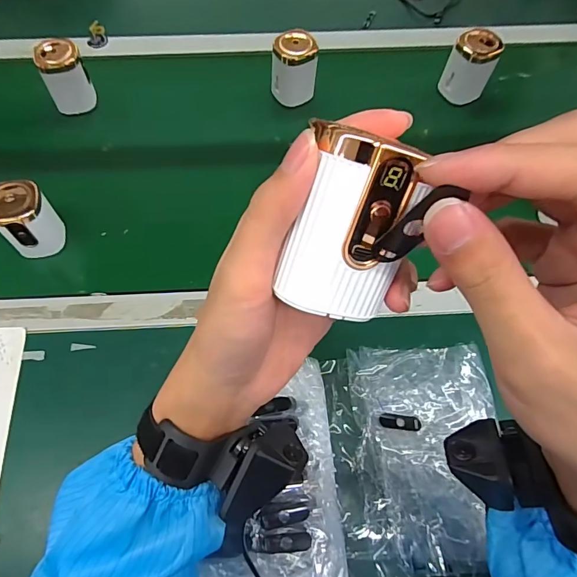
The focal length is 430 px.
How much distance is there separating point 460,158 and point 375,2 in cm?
79.2

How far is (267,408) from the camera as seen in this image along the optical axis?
0.383 metres

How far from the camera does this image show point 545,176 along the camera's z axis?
0.128m

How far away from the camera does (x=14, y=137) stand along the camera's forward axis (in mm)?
768

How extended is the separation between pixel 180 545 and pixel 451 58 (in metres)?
0.671

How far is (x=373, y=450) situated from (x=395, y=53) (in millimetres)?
564

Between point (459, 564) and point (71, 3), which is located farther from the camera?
point (71, 3)

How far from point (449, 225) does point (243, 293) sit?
8.4cm

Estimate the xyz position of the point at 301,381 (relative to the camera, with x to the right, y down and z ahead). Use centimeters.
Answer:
(1.2, 9.3, 41.5)

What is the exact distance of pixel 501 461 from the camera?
21.2 centimetres

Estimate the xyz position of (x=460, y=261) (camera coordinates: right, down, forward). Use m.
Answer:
(0.058, -0.008, 0.149)

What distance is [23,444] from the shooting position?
39.2cm

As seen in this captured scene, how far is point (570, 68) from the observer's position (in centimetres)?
87.4

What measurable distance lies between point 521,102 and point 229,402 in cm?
99.9

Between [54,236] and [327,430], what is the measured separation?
372 mm

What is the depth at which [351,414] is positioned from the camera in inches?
16.23

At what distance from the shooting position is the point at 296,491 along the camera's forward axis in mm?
349

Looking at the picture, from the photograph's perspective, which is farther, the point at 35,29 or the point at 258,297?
the point at 35,29

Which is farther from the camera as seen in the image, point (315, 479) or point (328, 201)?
point (315, 479)

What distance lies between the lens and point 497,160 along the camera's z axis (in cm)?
13.0

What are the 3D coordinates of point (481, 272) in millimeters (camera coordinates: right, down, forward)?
(64, -5, 147)

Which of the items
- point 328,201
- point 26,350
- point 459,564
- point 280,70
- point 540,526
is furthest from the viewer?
point 280,70

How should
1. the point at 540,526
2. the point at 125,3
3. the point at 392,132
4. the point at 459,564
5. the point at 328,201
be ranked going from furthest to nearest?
the point at 125,3, the point at 459,564, the point at 540,526, the point at 392,132, the point at 328,201
